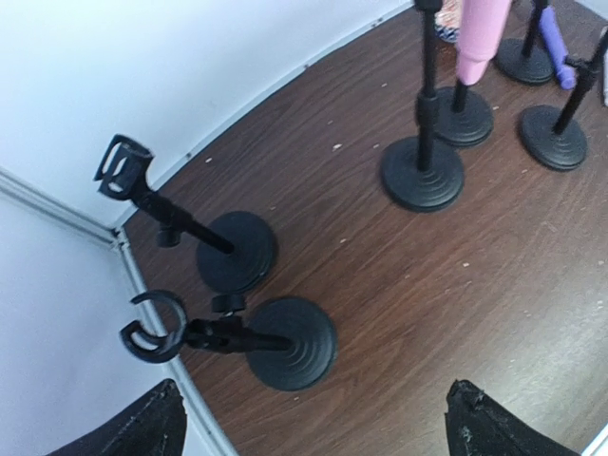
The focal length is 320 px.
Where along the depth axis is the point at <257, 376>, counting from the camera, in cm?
34.9 cm
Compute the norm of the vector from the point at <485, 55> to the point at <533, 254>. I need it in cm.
24.9 cm
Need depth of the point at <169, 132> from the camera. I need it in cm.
48.6 cm
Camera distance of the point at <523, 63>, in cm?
39.5 cm
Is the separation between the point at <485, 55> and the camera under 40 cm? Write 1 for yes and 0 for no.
1
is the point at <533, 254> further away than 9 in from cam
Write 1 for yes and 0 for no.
1
